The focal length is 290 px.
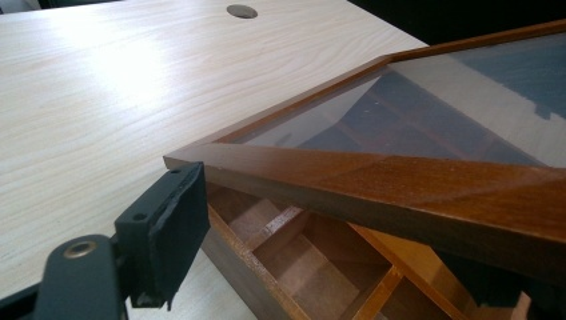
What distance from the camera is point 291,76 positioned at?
14.25 inches

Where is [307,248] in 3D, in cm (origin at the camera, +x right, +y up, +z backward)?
(1.8, -6.4, -20.9)

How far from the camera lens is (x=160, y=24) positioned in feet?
1.251

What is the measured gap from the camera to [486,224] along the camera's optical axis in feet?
0.182

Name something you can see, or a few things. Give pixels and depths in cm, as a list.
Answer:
- wooden rail (399, 186): 7.5 cm

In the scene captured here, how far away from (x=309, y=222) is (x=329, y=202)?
12.2 cm

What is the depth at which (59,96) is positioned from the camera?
265 mm

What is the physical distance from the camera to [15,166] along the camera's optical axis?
21.3cm

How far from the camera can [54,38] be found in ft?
1.047

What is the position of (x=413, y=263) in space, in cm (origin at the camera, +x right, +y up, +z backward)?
(9.8, -7.8, -21.8)

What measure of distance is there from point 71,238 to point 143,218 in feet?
0.543

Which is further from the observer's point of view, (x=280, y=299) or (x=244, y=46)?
(x=244, y=46)

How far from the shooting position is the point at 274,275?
19.3 cm

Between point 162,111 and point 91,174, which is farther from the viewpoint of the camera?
point 162,111

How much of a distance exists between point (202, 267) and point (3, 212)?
0.136 metres

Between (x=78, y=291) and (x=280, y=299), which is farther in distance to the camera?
(x=280, y=299)

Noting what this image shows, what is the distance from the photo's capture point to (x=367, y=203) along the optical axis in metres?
0.074

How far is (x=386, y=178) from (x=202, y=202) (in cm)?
5.5
